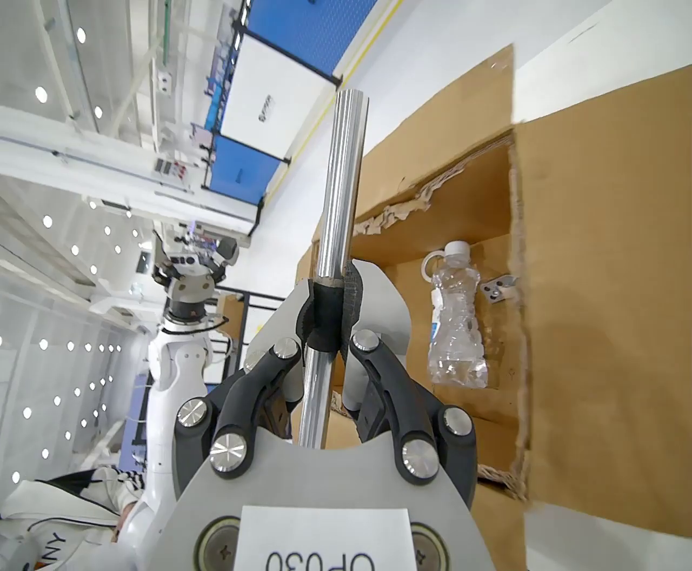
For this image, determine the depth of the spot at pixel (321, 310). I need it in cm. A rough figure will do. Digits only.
13
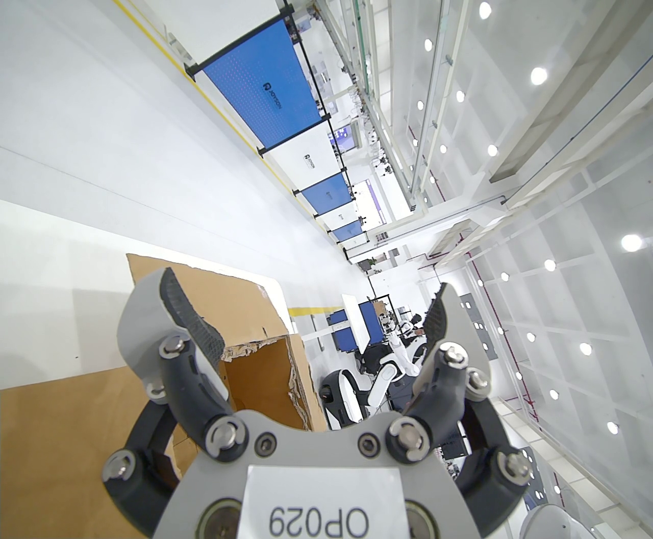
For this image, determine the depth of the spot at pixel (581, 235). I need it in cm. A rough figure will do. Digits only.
377
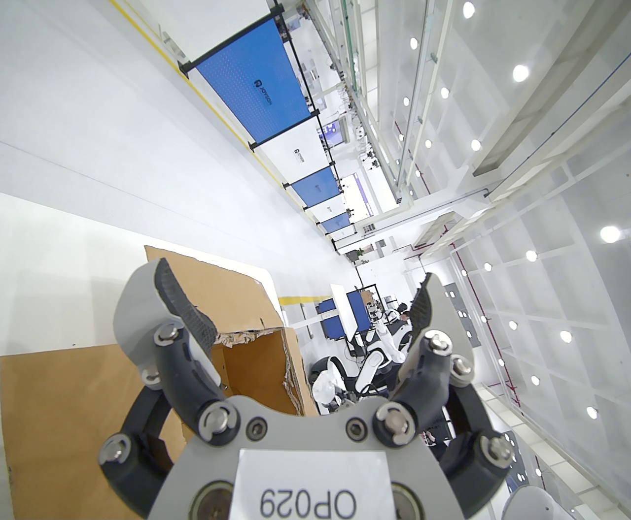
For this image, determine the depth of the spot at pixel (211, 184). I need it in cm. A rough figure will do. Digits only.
213
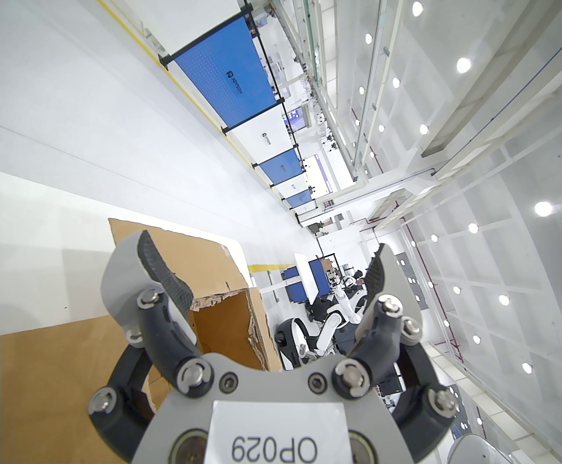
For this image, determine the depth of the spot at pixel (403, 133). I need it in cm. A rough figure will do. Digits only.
531
